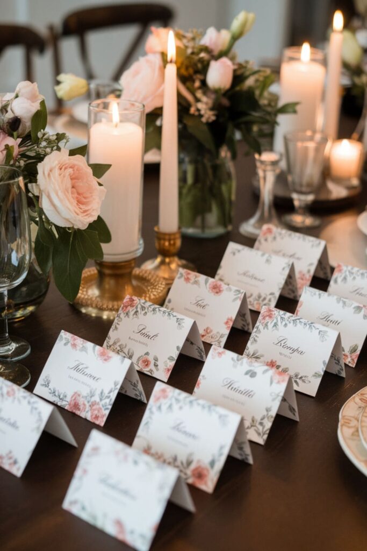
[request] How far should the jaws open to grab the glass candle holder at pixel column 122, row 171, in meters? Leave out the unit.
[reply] 0.06
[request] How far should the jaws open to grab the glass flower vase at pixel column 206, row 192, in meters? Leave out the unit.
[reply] 0.07
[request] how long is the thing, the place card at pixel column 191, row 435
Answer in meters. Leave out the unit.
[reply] 0.10
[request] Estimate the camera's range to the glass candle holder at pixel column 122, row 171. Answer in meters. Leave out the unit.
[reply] 1.19
